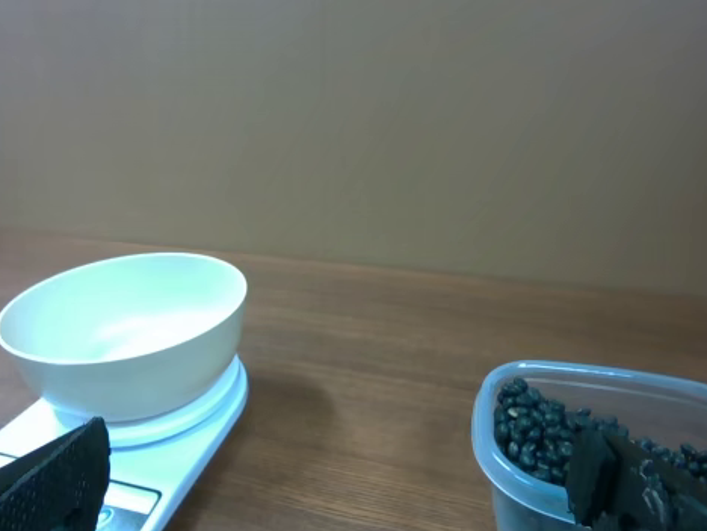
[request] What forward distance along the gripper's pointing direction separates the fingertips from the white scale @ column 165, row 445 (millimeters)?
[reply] Approx. 174 millimeters.
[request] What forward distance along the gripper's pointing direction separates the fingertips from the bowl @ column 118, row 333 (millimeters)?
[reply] Approx. 272 millimeters.
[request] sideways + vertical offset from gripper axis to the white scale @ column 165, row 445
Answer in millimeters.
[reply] You'd move 122 millimeters left and 168 millimeters down.
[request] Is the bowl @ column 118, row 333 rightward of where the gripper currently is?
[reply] No
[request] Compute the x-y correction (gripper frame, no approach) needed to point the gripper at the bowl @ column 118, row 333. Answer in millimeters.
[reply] Shift 191 millimeters left and 143 millimeters down.
